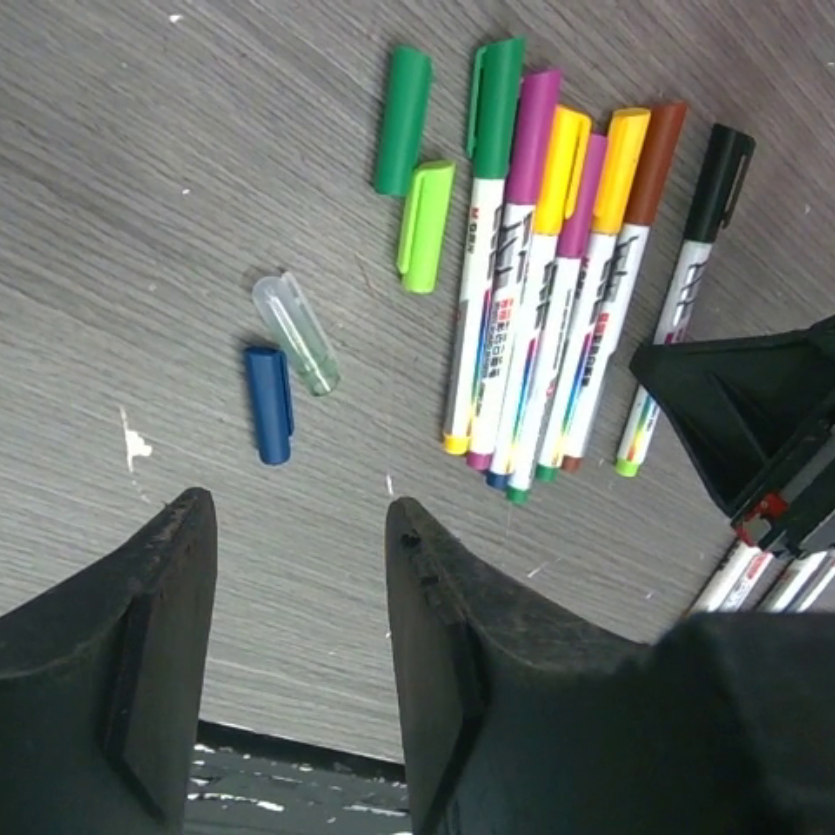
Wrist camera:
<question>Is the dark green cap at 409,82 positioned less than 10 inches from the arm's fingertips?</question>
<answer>yep</answer>
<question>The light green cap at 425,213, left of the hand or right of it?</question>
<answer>right</answer>
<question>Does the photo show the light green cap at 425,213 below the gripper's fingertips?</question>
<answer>nope</answer>
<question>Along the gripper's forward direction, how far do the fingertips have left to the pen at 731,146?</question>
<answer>approximately 6.5 inches</answer>
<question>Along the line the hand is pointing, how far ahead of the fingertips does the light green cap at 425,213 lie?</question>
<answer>approximately 4.8 inches</answer>
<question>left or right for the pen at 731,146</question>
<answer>right</answer>
